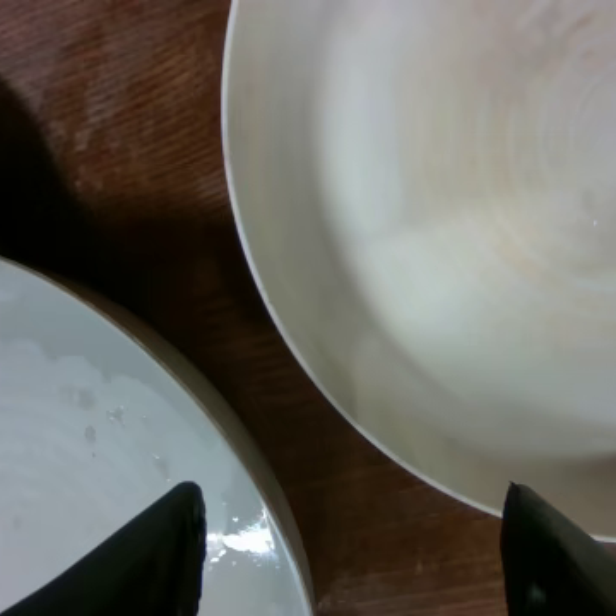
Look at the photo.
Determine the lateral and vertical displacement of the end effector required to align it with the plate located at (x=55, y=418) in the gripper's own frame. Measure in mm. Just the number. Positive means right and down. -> -85, 24
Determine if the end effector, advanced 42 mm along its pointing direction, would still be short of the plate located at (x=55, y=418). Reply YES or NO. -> YES
